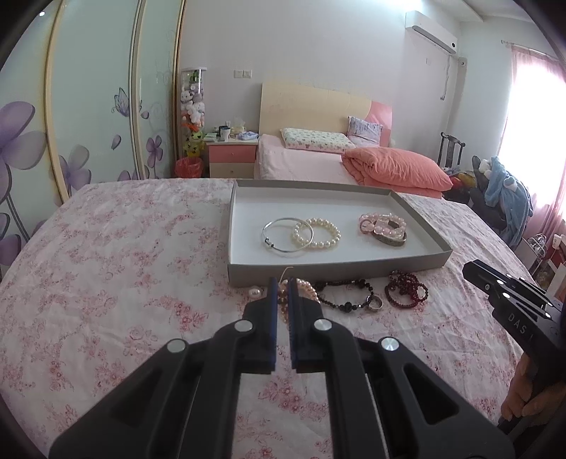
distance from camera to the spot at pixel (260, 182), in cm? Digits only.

37.7

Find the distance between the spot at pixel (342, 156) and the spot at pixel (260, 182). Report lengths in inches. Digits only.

56.3

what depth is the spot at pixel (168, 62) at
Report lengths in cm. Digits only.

134.4

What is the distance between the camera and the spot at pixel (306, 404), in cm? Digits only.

13.2

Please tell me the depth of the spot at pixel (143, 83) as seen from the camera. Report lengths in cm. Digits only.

105.8

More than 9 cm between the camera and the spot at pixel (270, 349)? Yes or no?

no

